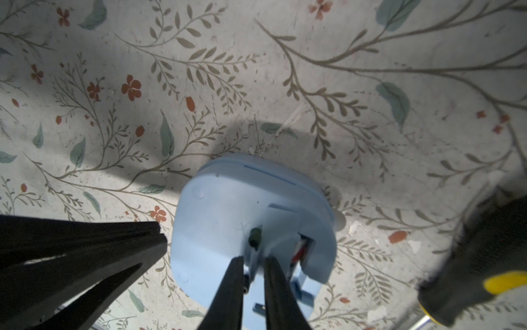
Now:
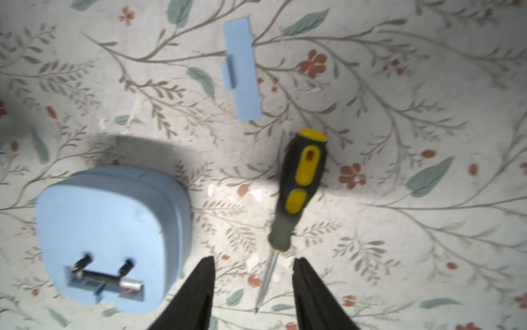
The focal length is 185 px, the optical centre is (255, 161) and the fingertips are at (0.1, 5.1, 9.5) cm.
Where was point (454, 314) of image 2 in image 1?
out of view
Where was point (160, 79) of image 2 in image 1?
[337, 90]
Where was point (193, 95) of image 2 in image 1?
[375, 116]
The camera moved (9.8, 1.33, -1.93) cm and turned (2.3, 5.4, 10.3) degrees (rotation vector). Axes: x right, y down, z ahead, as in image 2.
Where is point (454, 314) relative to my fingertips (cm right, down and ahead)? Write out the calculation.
Match in image 1: out of view, so can't triangulate
Depth by eye ≈ 15.5 cm
Right of the camera ≈ 16.7 cm
Down from the camera ≈ 11.9 cm
From the fingertips = (right, down, depth) - fingertips = (16.7, 11.9, 15.5) - (0.1, 5.1, 9.5) = (16.6, 6.8, 6.0) cm
Would the fingertips close on that exact spot? no
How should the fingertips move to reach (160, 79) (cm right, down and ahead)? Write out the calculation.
Match in image 1: (337, 90)
Lens distortion: small
Without the rotation = (337, 90) rotated by (-2.3, -5.4, -10.3) degrees = (303, 89)
Shift in x = 303 - 160 = 143 px
Pixels from centre = 303 - 255 = 48 px
Depth = (focal length × move right - pixels from centre × move ahead) / shift = (185 × 9.8 - 48 × (-1.93)) / 143 = (1813 - (-92.64)) / 143 = 1905.64 / 143 = 13.3 cm
Right of the camera ≈ -6.9 cm
Down from the camera ≈ -5.5 cm
From the fingertips = (right, down, depth) - fingertips = (-6.9, -5.5, 13.3) - (0.1, 5.1, 9.5) = (-7.0, -10.6, 3.8) cm
Would the fingertips close on that exact spot? no
